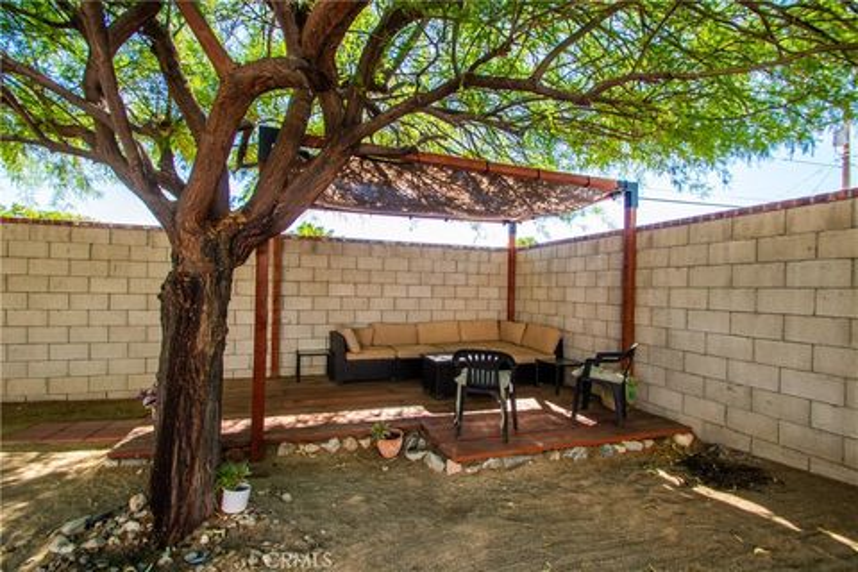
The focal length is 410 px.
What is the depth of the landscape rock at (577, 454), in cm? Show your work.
Edges: (563, 455), (588, 452)
Physical size: about 23.1 cm
Apparent size = sqrt((588 - 563)^2 + (455 - 452)^2) = 25 px
Depth = focal length * physical size / apparent size = 410 * 23.1 / 25 = 378.8 cm
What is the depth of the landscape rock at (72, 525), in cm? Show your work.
Edges: (58, 531), (90, 518)
Physical size: about 20.3 cm
Apparent size = sqrt((90 - 58)^2 + (531 - 518)^2) = 35 px
Depth = focal length * physical size / apparent size = 410 * 20.3 / 35 = 237.8 cm
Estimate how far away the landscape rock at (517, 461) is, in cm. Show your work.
Edges: (503, 464), (533, 457)
Physical size: about 26.1 cm
Apparent size = sqrt((533 - 503)^2 + (464 - 457)^2) = 31 px
Depth = focal length * physical size / apparent size = 410 * 26.1 / 31 = 345.2 cm
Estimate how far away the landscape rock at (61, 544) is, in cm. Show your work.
Edges: (48, 544), (75, 544)
Physical size: about 14.8 cm
Apparent size = 75 - 48 = 27 px
Depth = focal length * physical size / apparent size = 410 * 14.8 / 27 = 224.7 cm
